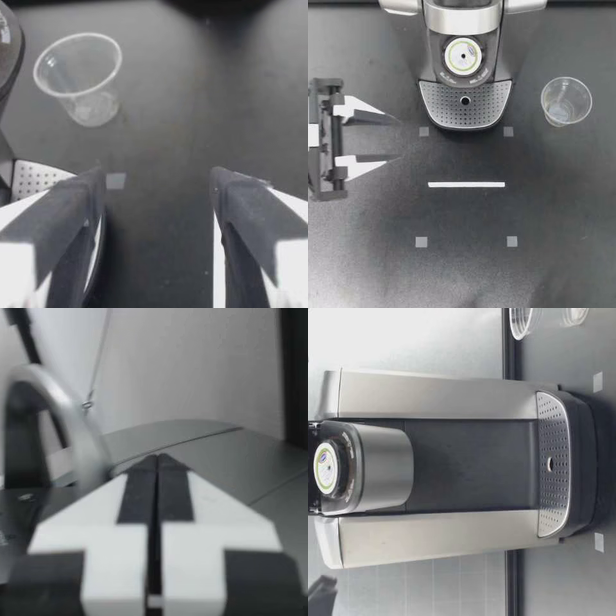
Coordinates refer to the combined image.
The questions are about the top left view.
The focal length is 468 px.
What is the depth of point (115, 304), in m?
0.41
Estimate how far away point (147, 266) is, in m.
0.42
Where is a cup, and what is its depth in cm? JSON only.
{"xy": [78, 74], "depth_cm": 53.2}
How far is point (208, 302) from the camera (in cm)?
39.5
